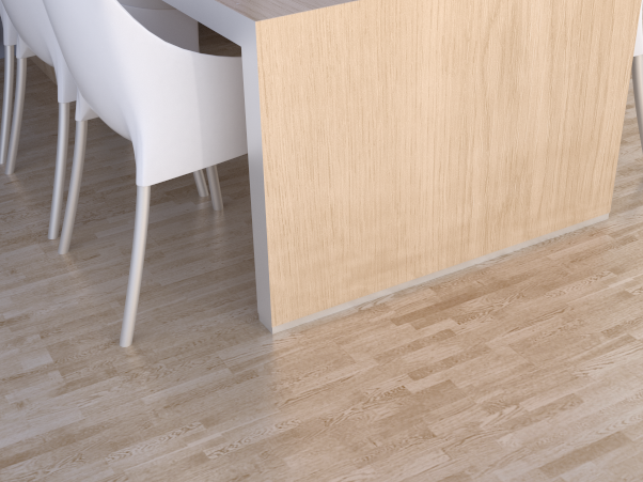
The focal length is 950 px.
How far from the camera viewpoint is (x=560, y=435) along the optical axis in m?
1.84

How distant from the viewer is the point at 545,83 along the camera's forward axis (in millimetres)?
2230

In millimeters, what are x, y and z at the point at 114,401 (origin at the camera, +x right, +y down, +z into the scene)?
(-427, 332, 1932)

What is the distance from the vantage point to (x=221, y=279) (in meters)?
2.33

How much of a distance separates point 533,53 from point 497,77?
105 millimetres

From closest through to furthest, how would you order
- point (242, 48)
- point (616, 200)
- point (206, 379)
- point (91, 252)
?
point (242, 48)
point (206, 379)
point (91, 252)
point (616, 200)

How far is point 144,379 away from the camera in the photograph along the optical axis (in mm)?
1992

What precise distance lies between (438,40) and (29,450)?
1.18 metres

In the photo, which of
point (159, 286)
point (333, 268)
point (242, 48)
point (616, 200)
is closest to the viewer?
point (242, 48)

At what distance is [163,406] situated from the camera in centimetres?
192

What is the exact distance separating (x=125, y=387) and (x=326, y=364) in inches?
16.9

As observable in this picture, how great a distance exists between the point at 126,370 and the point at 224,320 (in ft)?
0.89

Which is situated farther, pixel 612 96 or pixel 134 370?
pixel 612 96

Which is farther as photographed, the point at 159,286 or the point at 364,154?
the point at 159,286

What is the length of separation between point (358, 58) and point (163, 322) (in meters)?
0.75

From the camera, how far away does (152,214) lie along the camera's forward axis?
2.64m

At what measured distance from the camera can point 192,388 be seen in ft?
6.46

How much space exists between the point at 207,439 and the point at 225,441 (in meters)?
0.04

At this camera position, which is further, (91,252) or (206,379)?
(91,252)

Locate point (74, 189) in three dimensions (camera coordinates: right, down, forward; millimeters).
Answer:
(-631, -131, 2377)

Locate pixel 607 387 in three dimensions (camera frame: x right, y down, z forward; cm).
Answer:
(57, 29, 196)

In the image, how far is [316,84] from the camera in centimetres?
190

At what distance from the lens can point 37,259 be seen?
7.99 ft
